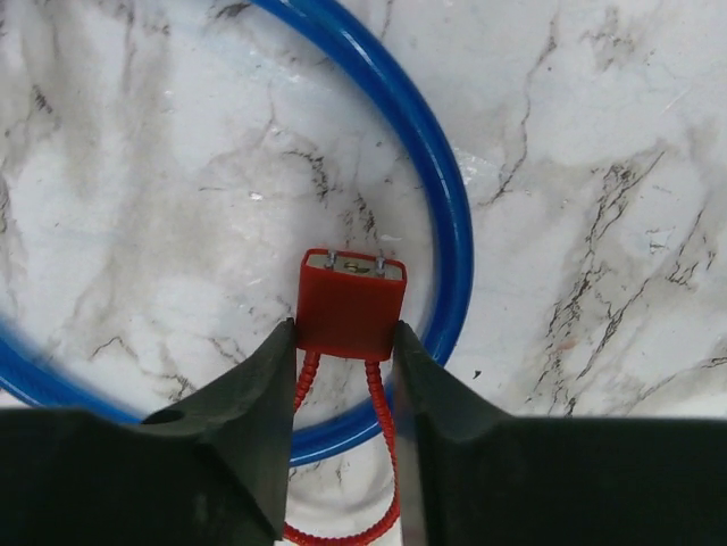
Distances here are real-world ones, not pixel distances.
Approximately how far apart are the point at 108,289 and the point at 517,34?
0.518ft

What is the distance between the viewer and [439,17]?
12.4cm

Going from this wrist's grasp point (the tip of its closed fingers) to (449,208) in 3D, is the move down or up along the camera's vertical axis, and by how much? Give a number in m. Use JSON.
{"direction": "up", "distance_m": 0.040}

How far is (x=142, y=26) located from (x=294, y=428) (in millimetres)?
152

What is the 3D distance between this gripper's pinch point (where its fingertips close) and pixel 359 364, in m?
0.03

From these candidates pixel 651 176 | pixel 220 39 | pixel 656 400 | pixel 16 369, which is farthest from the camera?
pixel 656 400

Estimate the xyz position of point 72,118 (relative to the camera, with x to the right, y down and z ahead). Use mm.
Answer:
(-89, -48, 133)

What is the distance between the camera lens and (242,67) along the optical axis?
0.13 m

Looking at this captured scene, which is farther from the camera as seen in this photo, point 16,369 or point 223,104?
point 16,369

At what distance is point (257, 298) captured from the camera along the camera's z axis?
0.530ft

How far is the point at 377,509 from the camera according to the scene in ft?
0.70

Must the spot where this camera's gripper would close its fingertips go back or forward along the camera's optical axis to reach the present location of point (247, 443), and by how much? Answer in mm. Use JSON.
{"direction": "back", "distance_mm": 68}

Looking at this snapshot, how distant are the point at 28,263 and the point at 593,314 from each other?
0.20 metres

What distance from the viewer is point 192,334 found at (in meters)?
0.17

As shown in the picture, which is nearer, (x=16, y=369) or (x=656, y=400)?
(x=16, y=369)

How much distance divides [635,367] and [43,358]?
23.5 cm

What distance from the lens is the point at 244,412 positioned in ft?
0.26

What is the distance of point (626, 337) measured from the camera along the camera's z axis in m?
0.17

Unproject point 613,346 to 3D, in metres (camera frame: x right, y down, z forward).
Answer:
(0.098, 0.027, 0.175)

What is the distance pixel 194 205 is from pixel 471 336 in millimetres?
110

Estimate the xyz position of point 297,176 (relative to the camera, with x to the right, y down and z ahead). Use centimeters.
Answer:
(-2.2, -3.3, 14.3)

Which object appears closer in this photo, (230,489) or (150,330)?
(230,489)

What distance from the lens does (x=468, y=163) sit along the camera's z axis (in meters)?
0.14

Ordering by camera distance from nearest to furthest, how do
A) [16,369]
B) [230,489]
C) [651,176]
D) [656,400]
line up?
[230,489]
[651,176]
[16,369]
[656,400]

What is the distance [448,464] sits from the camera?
0.162 feet

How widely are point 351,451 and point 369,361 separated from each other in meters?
0.07

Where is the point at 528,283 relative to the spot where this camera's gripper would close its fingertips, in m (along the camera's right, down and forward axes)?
(0.065, -0.017, 0.012)
